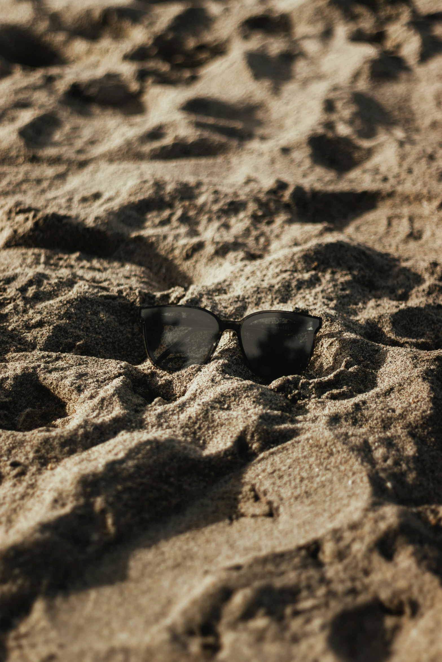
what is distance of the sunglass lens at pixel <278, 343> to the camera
Somewhere near 463 millimeters.

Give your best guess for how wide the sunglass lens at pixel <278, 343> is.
Something like 57 millimeters.

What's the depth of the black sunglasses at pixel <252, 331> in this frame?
The black sunglasses at pixel <252, 331> sits about 468 millimeters away.

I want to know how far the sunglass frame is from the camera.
It's about 472 millimeters away.

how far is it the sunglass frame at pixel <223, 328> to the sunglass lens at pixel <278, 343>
Roughly 46 millimeters in a straight line.

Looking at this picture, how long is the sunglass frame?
My estimate is 143 millimeters.

